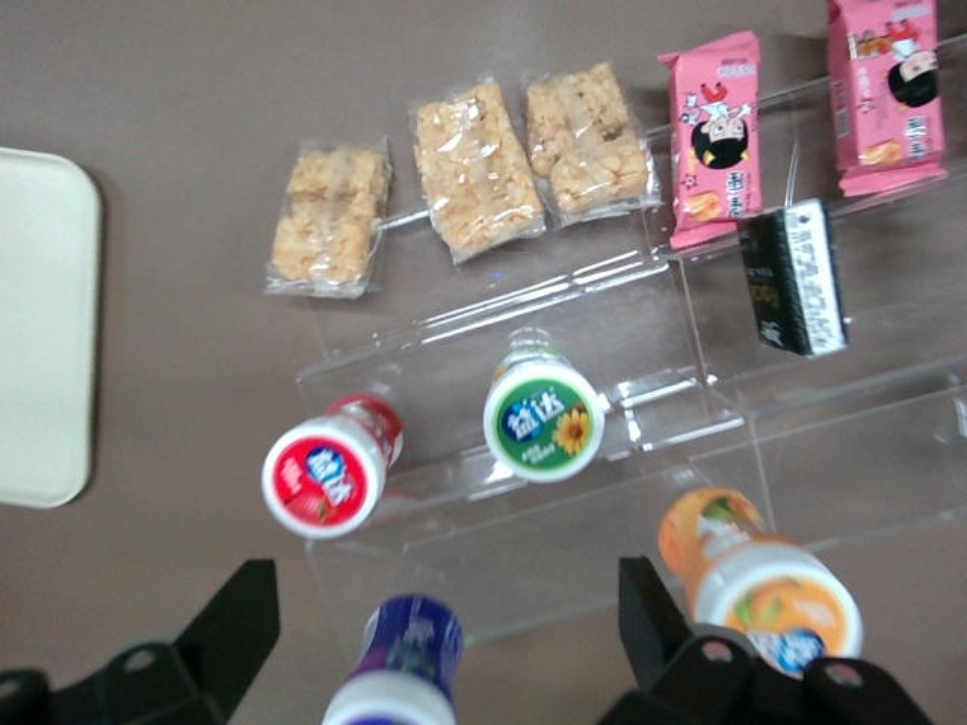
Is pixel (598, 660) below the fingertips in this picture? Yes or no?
Yes.
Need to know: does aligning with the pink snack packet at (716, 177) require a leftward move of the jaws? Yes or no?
No.
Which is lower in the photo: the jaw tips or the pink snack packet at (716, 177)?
The jaw tips.
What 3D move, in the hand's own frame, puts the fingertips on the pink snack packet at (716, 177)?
0.144 meters right, 0.139 meters up, 0.212 meters forward.
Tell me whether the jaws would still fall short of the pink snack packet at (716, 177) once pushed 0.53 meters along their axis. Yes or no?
No.
